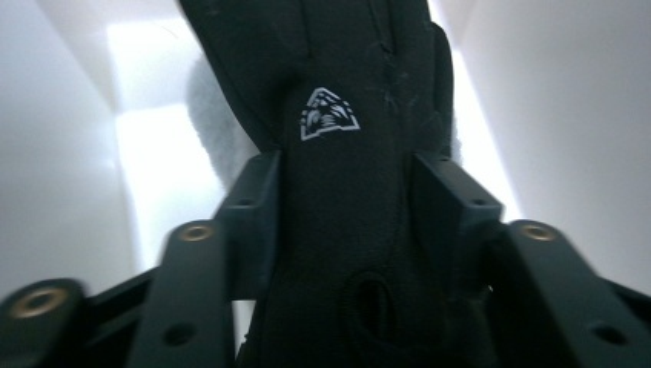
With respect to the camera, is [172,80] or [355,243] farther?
[172,80]

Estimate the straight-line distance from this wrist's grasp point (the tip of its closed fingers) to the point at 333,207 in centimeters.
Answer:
2.1

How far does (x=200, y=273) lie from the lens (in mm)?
61

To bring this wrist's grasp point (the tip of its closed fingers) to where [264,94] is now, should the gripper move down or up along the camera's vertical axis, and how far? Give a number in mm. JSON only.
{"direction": "up", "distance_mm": 38}

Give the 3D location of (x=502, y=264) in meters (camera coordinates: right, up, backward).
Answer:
(0.038, -0.017, -0.070)

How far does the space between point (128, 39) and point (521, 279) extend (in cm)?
21.8

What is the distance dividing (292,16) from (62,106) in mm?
139

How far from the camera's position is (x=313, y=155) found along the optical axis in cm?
9.9

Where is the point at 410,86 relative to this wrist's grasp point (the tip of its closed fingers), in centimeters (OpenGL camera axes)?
(2.0, 4.1, -0.4)

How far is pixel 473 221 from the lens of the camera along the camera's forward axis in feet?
0.255

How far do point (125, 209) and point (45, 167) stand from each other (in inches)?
1.70

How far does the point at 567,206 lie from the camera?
196 millimetres

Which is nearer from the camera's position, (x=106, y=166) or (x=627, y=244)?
(x=106, y=166)

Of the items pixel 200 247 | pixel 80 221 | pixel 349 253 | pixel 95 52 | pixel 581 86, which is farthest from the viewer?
pixel 581 86

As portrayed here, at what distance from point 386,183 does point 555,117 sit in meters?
0.179

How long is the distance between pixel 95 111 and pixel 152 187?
0.171ft

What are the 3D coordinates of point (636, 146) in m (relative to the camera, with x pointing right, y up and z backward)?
(0.201, 0.024, -0.212)

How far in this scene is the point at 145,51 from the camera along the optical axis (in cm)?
18.7

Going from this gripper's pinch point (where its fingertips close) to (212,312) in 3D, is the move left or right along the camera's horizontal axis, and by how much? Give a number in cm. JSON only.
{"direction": "left", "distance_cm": 2.9}

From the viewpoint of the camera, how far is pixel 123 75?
0.182 meters

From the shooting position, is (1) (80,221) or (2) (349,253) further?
(1) (80,221)

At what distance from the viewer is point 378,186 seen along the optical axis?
95 millimetres

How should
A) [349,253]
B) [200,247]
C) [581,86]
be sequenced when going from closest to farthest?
1. [200,247]
2. [349,253]
3. [581,86]

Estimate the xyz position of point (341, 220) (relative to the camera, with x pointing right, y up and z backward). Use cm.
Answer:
(0.5, -1.0, -9.1)

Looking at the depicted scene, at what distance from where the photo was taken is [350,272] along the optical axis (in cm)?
8.6

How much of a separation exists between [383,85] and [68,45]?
17.9cm

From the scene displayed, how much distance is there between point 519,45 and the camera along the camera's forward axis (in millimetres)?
224
